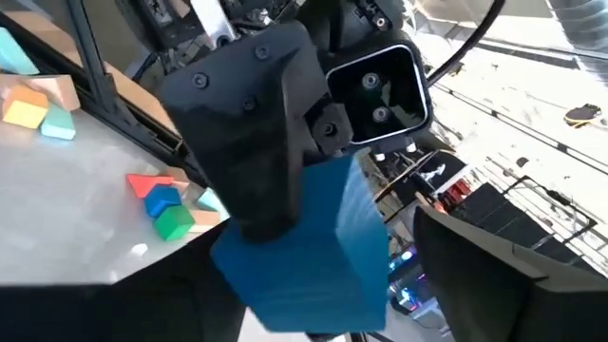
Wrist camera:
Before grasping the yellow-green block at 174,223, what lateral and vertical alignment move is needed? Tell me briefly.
Correction is 0.164 m left and 0.131 m down.
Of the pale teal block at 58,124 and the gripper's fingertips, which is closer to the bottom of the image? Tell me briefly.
The gripper's fingertips are closer to the bottom edge than the pale teal block at 58,124.
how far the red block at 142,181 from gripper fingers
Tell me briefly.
The red block at 142,181 is 0.360 m away.
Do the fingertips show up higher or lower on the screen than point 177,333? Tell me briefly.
The fingertips are higher in the picture.
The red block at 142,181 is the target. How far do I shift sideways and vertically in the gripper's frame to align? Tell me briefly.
You'd move 0.218 m left and 0.098 m down.
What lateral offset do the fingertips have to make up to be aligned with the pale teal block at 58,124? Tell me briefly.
I'd say 0.298 m left.
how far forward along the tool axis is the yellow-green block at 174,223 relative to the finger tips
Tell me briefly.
The yellow-green block at 174,223 is 0.221 m ahead.
